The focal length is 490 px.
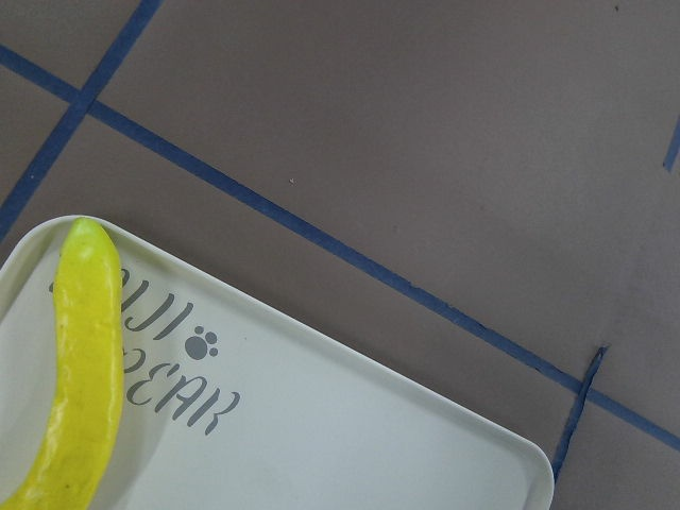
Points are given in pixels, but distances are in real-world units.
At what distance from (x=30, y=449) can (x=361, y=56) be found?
31.4 cm

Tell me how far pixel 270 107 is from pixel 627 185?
298mm

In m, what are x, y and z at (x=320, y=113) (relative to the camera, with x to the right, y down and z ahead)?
(-0.013, -0.097, 0.330)

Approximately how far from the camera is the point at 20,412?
266mm

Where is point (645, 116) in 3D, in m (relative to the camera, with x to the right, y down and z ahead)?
(0.259, -0.120, 0.419)

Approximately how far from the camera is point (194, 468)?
0.291m

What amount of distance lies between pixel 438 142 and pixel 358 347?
0.157 metres

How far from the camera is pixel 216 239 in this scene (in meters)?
0.305

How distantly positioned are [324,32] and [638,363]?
0.353 meters

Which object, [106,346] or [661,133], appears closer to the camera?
[106,346]

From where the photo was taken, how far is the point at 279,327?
1.020ft

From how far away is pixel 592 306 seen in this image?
38.8 cm

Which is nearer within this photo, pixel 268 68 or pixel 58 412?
pixel 58 412

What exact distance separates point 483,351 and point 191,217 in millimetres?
222

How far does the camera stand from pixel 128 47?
29.6 centimetres

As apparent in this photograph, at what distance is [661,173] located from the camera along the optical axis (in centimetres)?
42.0

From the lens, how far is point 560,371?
376 millimetres

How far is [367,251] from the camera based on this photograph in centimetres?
33.4

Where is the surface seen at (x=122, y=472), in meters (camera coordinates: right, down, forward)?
(-0.123, 0.121, 0.279)

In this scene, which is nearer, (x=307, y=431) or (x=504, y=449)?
(x=307, y=431)

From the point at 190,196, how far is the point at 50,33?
4.75 inches

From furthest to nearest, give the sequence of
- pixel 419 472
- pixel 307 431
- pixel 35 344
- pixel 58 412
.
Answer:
pixel 419 472, pixel 307 431, pixel 35 344, pixel 58 412

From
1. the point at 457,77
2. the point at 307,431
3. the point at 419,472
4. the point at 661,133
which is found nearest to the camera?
the point at 307,431
